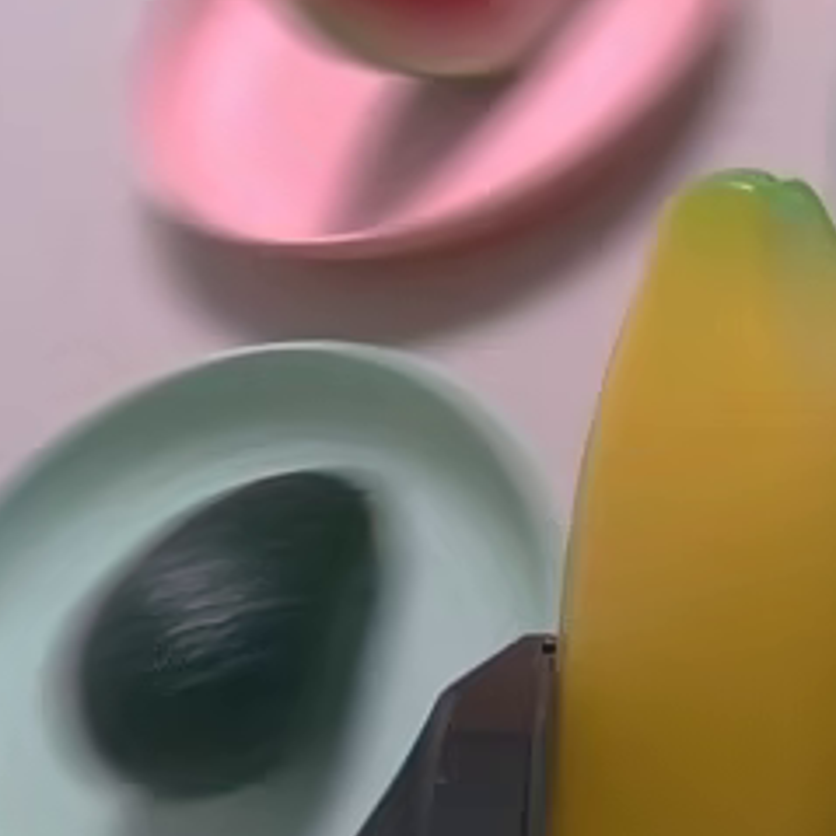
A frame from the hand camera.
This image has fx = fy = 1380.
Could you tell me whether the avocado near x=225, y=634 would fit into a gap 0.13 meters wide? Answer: Yep.
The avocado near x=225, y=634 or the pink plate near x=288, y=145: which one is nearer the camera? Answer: The avocado.
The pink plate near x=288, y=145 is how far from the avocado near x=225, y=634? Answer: 18.5 centimeters.
